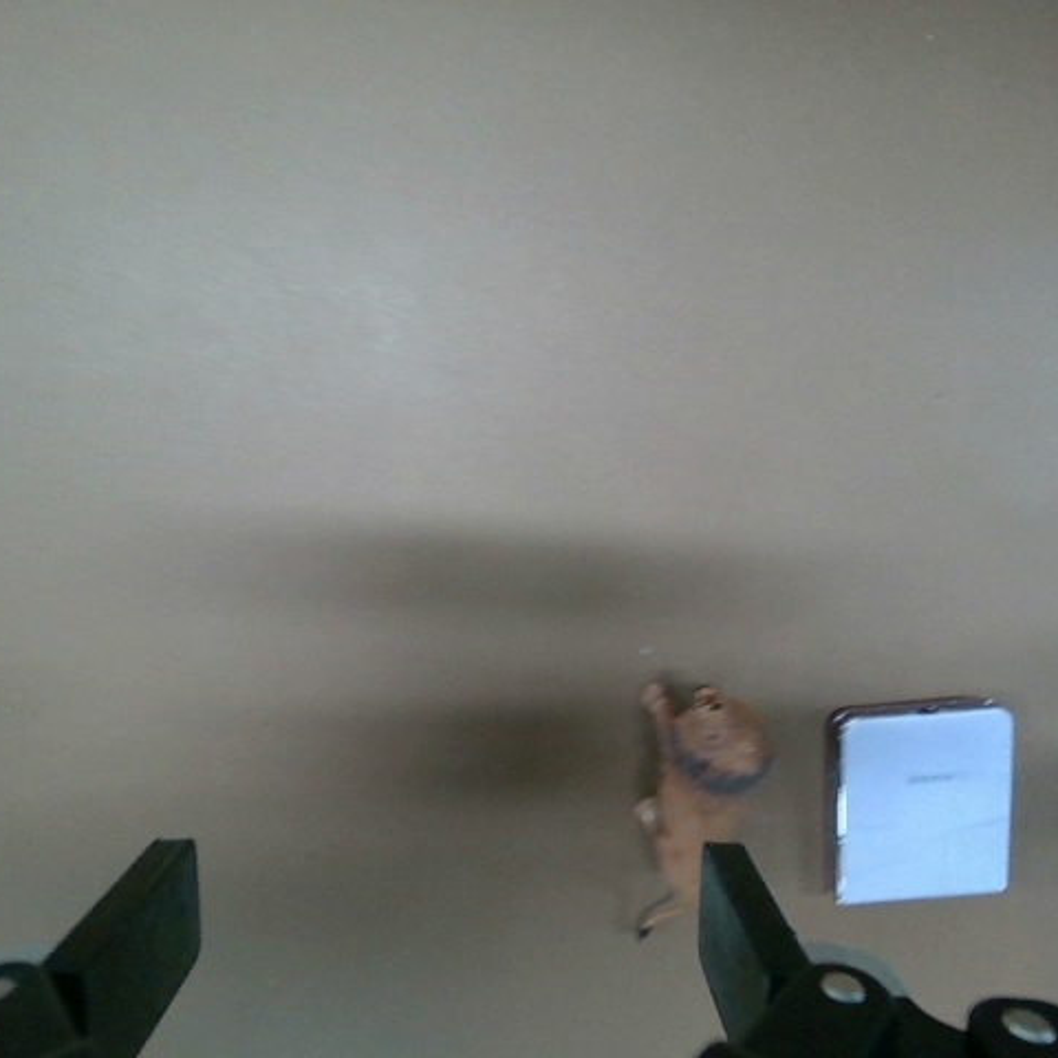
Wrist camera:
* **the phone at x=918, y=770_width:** 8.0 centimetres
